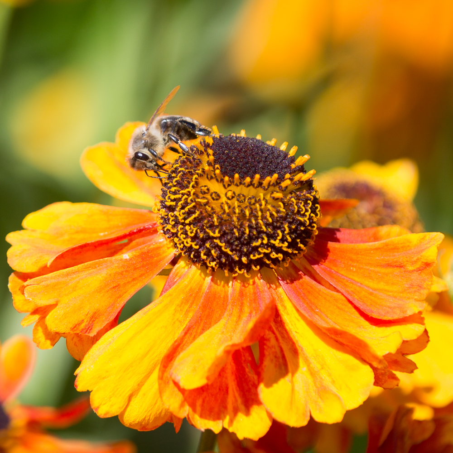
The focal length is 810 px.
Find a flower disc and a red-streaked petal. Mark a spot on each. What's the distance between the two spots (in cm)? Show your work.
Flower disc: at (238, 204), depth ≈ 10.2 cm
Red-streaked petal: at (139, 356), depth ≈ 9.2 cm
Offset in the image plane ≈ 2.1 cm
Depth offset = 10.2 - 9.2 = 1.0 cm
Distance = √(offset in the image plane² + depth offset²) = √(2.1² + 1.0²) = 2.3 cm
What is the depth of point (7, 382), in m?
0.132
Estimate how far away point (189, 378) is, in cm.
8.6
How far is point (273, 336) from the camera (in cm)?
9.6
